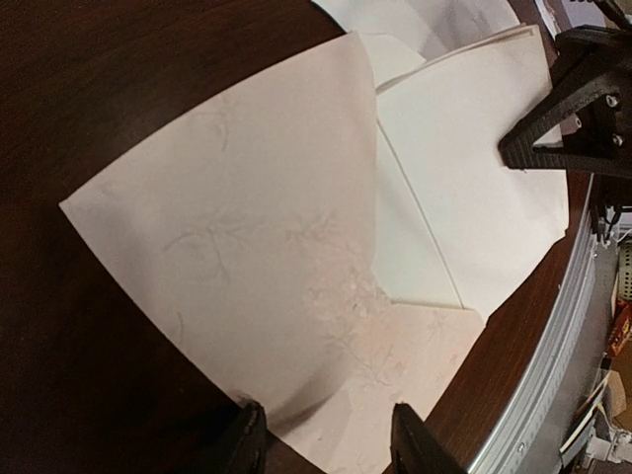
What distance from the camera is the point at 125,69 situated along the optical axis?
6.7cm

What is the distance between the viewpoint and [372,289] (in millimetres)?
117

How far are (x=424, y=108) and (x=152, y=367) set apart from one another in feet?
0.43

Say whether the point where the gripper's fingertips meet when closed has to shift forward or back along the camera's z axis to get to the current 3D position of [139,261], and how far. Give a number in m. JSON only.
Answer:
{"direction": "back", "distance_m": 0.019}

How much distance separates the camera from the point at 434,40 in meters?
0.13

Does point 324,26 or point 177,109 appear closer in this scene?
point 177,109

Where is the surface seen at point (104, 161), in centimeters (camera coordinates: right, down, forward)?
(-5.4, -2.1, 6.7)

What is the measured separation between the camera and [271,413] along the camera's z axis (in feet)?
0.32

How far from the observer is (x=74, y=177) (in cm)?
6.3

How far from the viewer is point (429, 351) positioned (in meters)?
0.14

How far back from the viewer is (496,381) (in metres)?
0.19

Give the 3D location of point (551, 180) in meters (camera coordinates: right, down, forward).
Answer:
(0.125, -0.037, 0.152)

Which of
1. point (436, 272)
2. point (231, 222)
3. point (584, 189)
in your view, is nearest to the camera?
point (231, 222)

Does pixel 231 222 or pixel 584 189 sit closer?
pixel 231 222

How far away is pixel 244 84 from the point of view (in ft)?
0.28

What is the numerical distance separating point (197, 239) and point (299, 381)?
2.21 inches

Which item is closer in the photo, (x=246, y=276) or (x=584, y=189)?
(x=246, y=276)

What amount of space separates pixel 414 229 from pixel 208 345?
86 mm

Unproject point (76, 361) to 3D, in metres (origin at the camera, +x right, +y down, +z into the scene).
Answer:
(-0.063, 0.029, 0.065)

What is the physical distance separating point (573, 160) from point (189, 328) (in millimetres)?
178

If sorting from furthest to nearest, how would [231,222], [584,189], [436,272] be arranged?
[584,189]
[436,272]
[231,222]

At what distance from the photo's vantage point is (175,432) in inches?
3.15

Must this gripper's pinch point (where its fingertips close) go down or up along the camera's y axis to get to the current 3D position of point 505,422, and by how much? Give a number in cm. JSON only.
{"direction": "down", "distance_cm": 8.5}

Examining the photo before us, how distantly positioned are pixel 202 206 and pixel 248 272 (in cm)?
2.2

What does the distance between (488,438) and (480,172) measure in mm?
190

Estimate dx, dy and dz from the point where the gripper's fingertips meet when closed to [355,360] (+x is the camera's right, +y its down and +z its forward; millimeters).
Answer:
(10, -12, 22)

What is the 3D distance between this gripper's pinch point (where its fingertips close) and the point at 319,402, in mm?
15
